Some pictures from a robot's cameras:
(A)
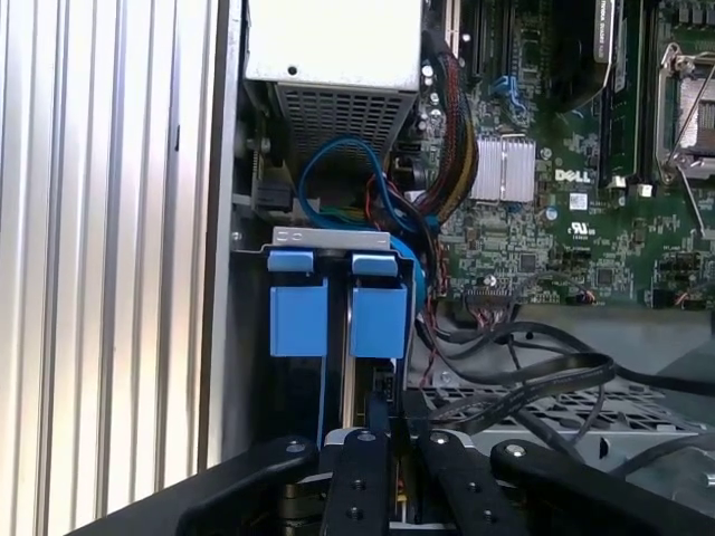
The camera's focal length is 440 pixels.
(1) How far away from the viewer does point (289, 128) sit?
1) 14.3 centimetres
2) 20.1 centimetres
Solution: 2) 20.1 centimetres
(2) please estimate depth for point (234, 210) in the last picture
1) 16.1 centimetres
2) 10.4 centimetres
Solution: 1) 16.1 centimetres
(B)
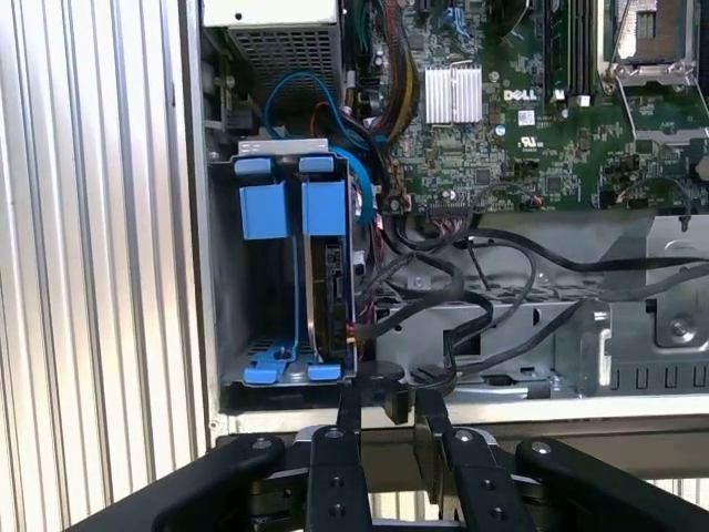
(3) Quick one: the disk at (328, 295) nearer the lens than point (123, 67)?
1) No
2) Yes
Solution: 2) Yes
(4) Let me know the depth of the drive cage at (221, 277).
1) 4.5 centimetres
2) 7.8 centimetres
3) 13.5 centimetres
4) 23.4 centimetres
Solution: 4) 23.4 centimetres
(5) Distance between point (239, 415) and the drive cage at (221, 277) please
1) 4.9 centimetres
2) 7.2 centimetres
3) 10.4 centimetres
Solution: 2) 7.2 centimetres
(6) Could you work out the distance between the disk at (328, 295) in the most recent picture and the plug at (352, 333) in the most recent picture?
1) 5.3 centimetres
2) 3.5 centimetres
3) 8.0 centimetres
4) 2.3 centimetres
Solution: 4) 2.3 centimetres
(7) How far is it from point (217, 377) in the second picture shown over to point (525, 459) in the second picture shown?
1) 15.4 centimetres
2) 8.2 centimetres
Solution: 1) 15.4 centimetres
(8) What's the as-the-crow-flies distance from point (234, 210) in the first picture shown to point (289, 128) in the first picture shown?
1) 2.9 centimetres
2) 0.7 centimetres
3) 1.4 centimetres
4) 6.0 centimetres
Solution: 4) 6.0 centimetres
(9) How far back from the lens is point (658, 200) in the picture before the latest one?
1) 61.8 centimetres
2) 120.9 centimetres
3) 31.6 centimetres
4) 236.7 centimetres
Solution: 3) 31.6 centimetres
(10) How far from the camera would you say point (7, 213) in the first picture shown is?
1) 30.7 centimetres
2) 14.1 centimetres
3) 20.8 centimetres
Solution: 1) 30.7 centimetres
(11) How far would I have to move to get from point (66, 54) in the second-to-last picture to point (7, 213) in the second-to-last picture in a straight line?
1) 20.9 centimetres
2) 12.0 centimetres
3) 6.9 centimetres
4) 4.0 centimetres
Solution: 2) 12.0 centimetres
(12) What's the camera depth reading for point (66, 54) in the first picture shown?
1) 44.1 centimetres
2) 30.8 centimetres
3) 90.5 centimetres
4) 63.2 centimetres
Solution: 2) 30.8 centimetres
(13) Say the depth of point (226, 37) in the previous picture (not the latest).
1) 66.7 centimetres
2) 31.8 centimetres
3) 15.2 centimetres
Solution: 3) 15.2 centimetres
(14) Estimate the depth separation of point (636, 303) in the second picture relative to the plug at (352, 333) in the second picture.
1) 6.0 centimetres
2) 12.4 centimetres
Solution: 1) 6.0 centimetres
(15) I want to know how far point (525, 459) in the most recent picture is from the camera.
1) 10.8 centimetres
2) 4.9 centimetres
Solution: 1) 10.8 centimetres
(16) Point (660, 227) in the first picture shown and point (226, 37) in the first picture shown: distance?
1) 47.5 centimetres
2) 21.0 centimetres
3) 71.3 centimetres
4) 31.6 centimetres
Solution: 4) 31.6 centimetres
